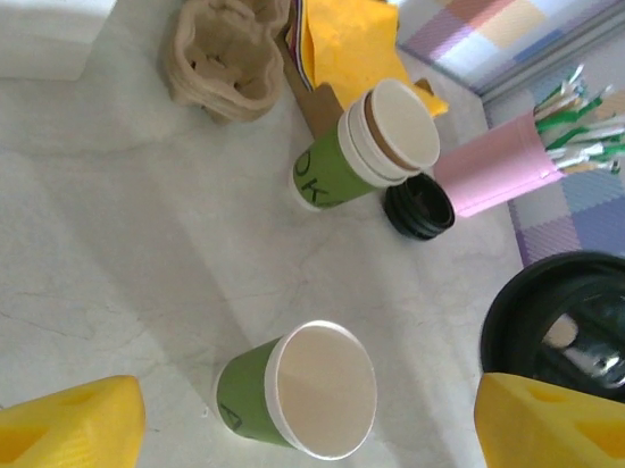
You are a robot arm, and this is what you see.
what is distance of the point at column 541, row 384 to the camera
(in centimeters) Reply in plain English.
From the viewpoint of this photo, the point at column 541, row 384 is 8.4 centimeters away.
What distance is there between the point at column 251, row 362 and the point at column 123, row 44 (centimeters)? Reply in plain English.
The 3D distance between the point at column 251, row 362 and the point at column 123, row 44 comes to 31.1 centimeters.
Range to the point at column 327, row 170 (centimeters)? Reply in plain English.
In camera coordinates, the point at column 327, row 170 has a depth of 42.7 centimeters.
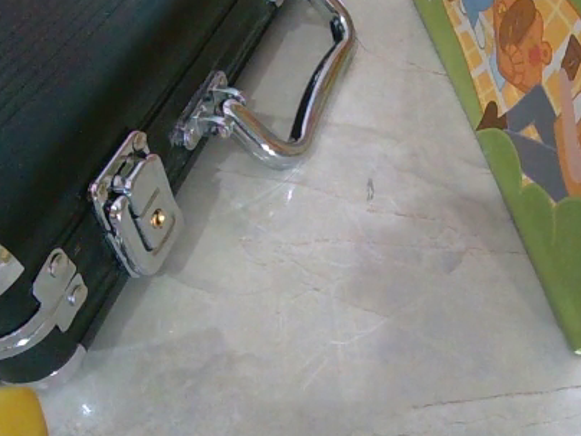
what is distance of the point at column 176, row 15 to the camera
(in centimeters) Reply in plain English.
From the viewpoint of this photo, the point at column 176, row 15 is 17.9 centimeters away.
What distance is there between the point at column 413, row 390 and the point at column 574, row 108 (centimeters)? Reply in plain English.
The 3D distance between the point at column 413, row 390 and the point at column 574, row 108 comes to 9.1 centimeters.
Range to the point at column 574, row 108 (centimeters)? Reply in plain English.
In camera coordinates, the point at column 574, row 108 has a depth of 15.1 centimeters.
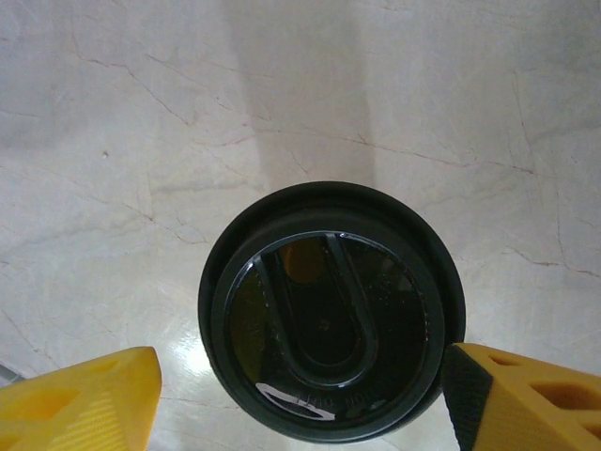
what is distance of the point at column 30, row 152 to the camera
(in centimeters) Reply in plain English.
From the viewpoint of this photo, the point at column 30, row 152 is 25.8 centimeters away.
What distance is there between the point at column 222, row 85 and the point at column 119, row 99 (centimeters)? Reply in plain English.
The 3D distance between the point at column 222, row 85 and the point at column 119, row 99 comes to 7.2 centimeters.
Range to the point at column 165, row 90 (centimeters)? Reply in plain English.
In camera coordinates, the point at column 165, row 90 has a depth of 24.1 centimeters.
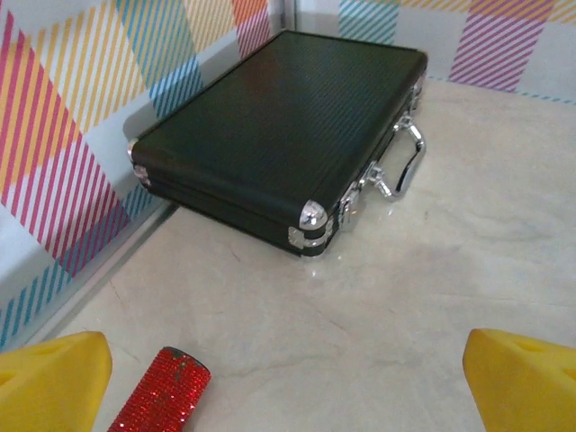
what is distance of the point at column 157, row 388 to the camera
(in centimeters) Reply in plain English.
From the viewpoint of this photo, the point at column 157, row 388 is 20.9 centimeters away.
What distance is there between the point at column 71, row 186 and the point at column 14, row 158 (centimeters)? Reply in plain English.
The 3D distance between the point at column 71, row 186 and the point at column 14, row 158 comes to 5.7 centimeters.
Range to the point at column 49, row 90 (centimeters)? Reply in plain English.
In camera coordinates, the point at column 49, row 90 has a depth of 28.3 centimeters.
